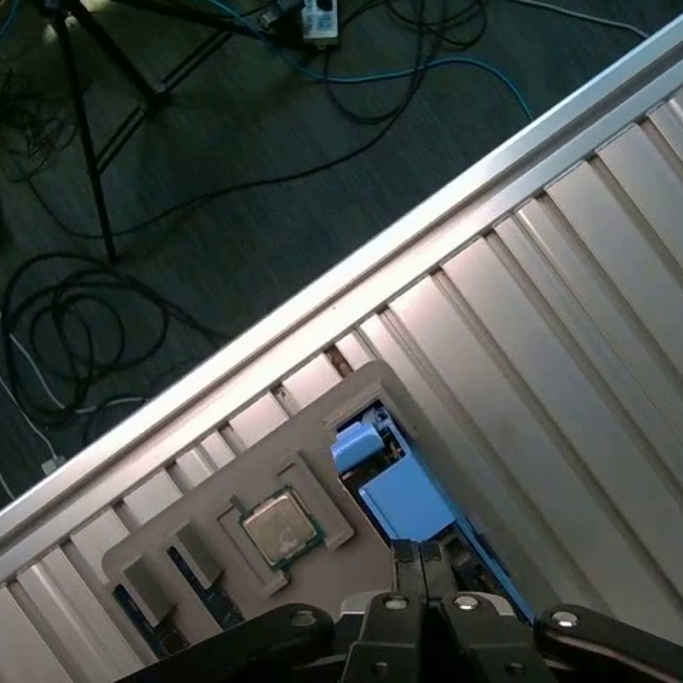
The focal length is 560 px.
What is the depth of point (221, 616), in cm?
31.3
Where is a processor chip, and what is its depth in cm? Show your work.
Position in the image: (279, 527)
Opposite edges: (263, 502), (298, 554)
Size in pixels = √((298 − 263)² + (554 − 502)²) = 63 px
Real size ≈ 3.6 cm
Distance from the camera = focal length × real size / size in pixels = 560 × 3.6 / 63 = 32.0 cm
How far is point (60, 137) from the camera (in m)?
1.201
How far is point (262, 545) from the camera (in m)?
0.321
